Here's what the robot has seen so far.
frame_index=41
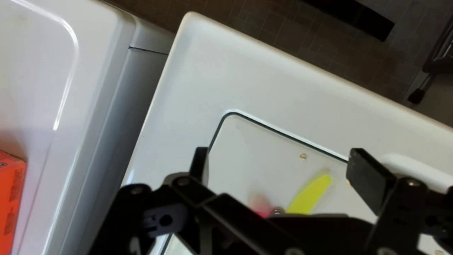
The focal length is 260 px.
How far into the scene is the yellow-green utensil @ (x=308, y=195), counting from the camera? 30.4cm.
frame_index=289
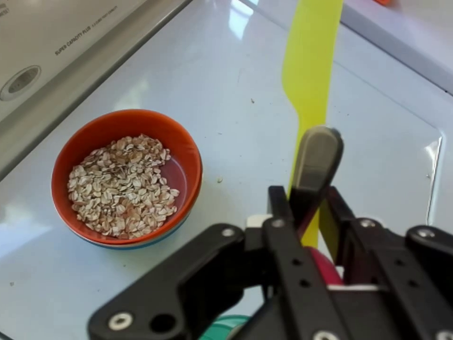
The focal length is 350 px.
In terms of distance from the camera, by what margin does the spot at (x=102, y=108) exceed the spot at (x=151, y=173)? 6.2cm.
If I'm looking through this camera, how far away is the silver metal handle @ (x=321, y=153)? 14.8cm.
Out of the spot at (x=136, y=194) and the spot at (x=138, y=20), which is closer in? The spot at (x=136, y=194).
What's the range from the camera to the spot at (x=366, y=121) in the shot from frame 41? 28.5cm.
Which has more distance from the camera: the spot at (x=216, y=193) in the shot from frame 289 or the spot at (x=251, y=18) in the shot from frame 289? The spot at (x=251, y=18) in the shot from frame 289.
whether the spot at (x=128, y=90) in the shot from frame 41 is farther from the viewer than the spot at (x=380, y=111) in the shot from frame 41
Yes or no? Yes.
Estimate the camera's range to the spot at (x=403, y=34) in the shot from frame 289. 63.5cm.
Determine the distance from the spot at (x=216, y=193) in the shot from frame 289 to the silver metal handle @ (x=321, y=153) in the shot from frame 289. 24.3cm.
